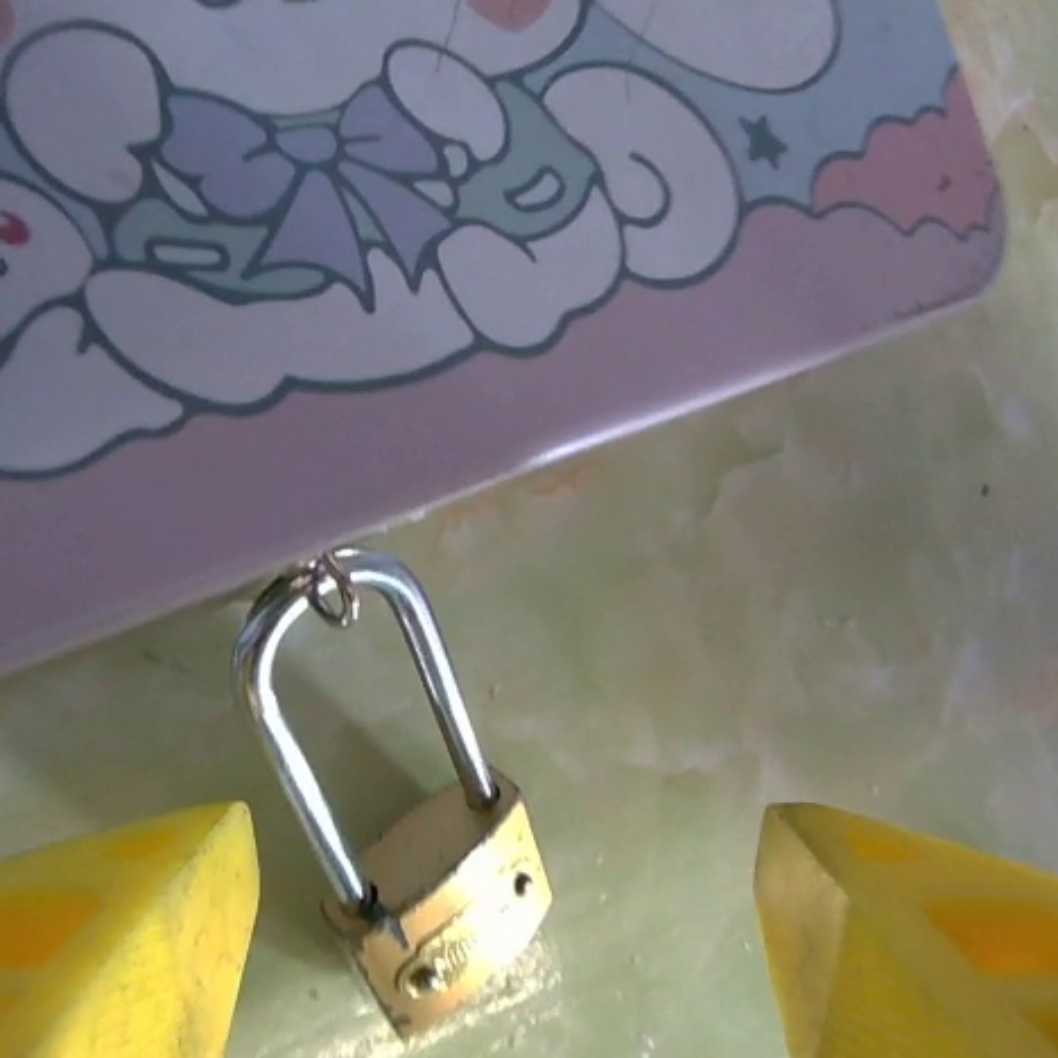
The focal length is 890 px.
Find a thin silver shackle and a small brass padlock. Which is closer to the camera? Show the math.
Thin silver shackle: at (347, 570), depth ≈ 9.4 cm
Small brass padlock: at (441, 900), depth ≈ 11.5 cm
Depths: 9.4 < 11.5
Answer: thin silver shackle
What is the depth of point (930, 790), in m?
0.192
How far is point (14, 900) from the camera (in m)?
0.071
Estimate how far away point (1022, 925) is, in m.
0.070
